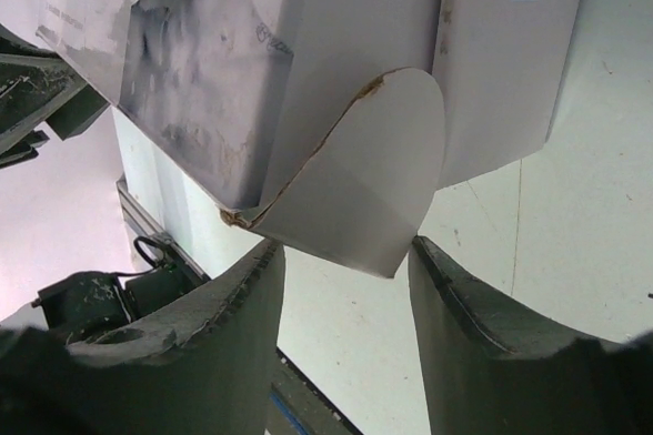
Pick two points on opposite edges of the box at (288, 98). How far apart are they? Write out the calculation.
True span ≈ 15.1 cm
Edges: (107, 98), (554, 98)
Span in pixels = 554 - 107 = 447 px
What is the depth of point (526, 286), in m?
0.190
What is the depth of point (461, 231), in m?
0.210
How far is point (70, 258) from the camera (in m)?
0.796
